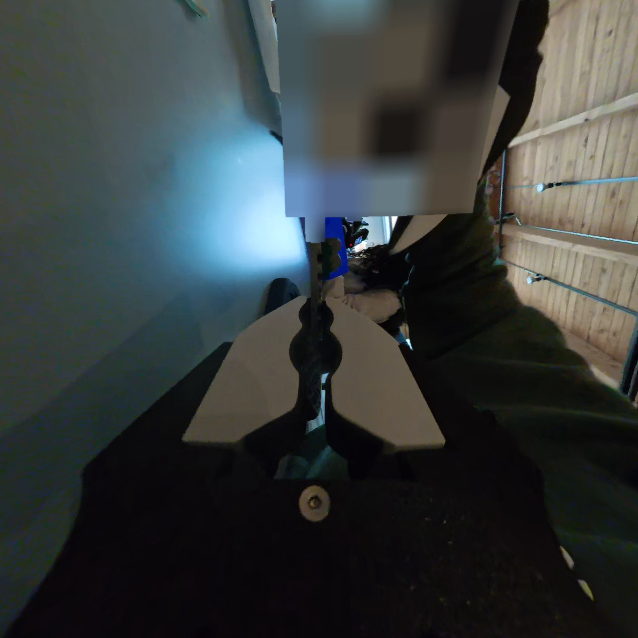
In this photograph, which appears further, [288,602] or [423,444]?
[423,444]

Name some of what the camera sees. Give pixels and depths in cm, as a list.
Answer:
- dark green cloth sleeve [517, 379]: 28.1 cm
- pale wooden plank wall [586, 86]: 277.9 cm

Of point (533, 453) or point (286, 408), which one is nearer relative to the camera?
point (286, 408)

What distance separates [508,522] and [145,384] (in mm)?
127

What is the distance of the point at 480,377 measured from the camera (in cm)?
29.9

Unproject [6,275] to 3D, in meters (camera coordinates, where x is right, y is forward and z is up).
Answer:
(-0.087, 0.074, 0.012)

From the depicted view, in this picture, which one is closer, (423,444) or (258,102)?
(423,444)

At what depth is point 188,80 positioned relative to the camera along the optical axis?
183mm

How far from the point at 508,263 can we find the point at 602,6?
9.402 feet

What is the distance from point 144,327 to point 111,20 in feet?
0.47

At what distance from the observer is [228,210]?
216 millimetres

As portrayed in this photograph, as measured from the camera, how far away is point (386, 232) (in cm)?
339.8

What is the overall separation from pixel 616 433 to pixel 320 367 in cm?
25.7

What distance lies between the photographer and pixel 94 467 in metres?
0.09

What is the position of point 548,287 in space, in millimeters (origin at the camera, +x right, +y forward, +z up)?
(3200, 3739, 434)

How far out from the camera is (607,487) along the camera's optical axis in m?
0.20

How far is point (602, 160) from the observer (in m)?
2.75

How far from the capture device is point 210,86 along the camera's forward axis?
214mm
